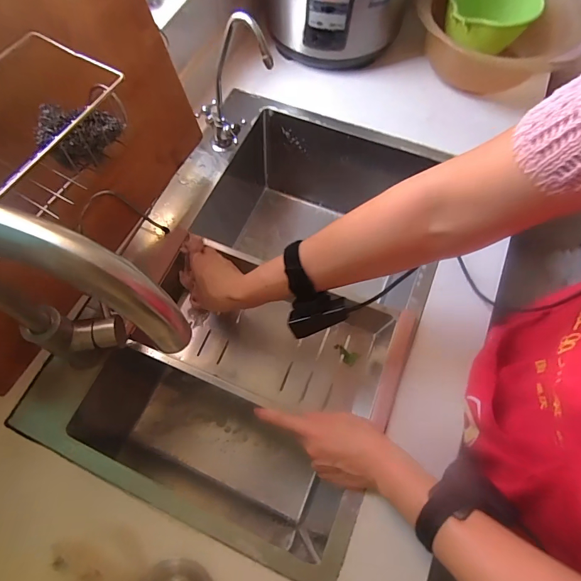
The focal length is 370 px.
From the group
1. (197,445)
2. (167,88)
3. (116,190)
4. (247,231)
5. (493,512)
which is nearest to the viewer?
(493,512)

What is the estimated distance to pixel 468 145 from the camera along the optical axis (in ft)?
2.42

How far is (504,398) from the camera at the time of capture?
406 millimetres

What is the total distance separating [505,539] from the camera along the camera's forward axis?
11.97 inches

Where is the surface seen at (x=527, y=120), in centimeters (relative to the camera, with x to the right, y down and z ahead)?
(14.8, -10.6, 25.6)

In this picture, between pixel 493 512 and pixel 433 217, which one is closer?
pixel 433 217

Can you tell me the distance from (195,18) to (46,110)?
0.52 m

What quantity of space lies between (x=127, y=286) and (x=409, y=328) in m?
0.44

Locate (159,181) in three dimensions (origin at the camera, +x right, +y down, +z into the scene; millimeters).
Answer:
(-191, -155, 526)

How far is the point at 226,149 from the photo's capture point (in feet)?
2.16

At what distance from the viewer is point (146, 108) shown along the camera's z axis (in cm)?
47.2

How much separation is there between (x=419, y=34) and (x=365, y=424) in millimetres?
693

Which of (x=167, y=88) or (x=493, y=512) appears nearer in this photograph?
(x=493, y=512)

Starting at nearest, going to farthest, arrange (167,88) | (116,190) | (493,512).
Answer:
(493,512), (116,190), (167,88)

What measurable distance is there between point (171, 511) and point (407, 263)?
1.264ft

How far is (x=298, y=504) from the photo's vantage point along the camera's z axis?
0.59m

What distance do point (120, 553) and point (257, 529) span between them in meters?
0.25

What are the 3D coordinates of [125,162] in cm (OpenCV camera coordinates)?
(-20.8, -15.7, 45.2)

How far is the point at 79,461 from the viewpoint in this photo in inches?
16.33

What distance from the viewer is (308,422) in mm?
441

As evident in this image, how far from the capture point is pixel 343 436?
1.396 feet

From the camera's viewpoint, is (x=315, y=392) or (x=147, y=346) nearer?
(x=147, y=346)

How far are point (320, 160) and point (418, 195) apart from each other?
0.47 meters
